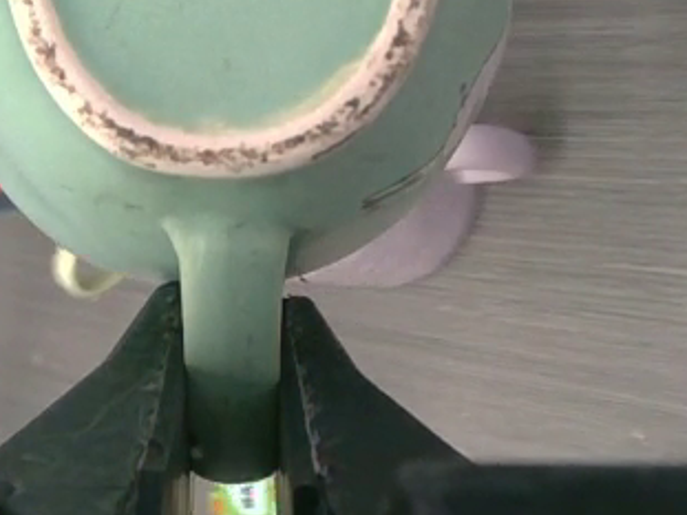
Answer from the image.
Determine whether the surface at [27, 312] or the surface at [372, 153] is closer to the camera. the surface at [372, 153]
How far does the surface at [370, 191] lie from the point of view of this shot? 11.5 centimeters or so.
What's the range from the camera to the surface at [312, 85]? Looks like 10.0 centimeters.
